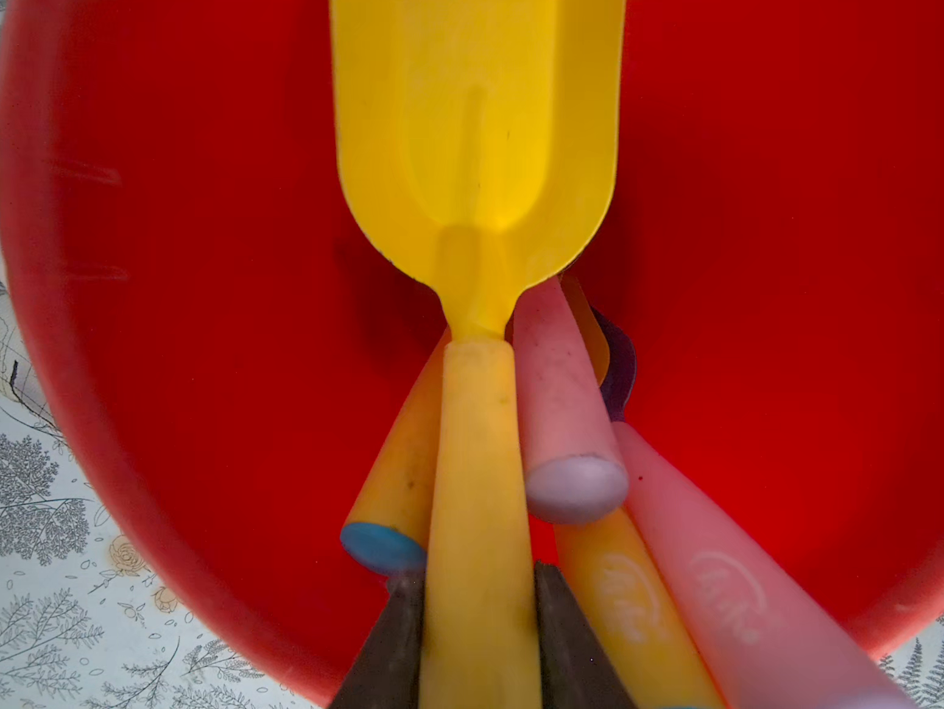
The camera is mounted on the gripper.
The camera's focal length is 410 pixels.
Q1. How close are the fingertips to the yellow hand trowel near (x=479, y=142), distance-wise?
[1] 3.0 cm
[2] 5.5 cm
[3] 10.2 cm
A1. [3]

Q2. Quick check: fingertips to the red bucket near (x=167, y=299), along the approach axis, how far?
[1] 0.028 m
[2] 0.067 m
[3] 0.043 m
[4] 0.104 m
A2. [1]

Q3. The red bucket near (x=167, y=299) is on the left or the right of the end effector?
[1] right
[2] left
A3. [2]

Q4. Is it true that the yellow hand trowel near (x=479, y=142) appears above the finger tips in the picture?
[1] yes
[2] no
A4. [1]

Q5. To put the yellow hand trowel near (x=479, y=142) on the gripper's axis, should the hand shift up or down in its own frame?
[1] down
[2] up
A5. [2]

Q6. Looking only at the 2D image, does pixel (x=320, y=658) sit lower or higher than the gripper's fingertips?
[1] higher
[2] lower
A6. [2]

